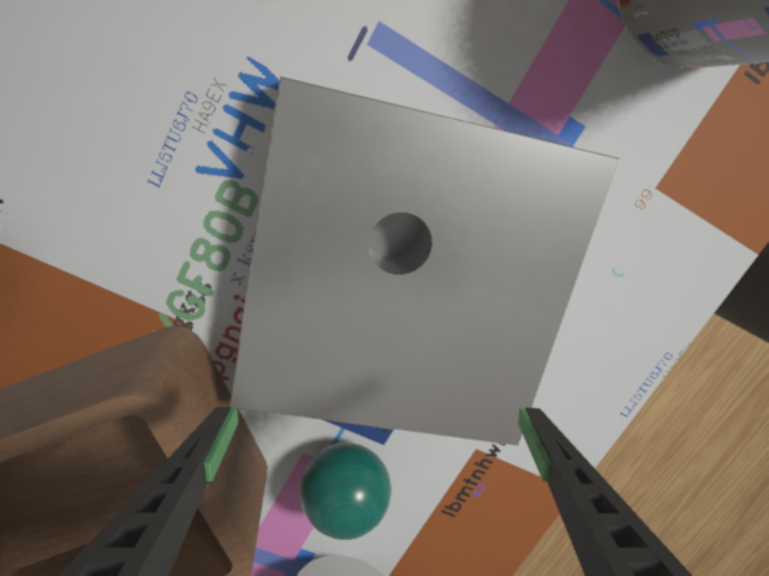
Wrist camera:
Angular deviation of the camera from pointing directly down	20 degrees
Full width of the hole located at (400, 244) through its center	2.5 centimetres
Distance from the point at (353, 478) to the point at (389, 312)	7.7 centimetres
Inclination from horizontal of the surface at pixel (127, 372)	90 degrees
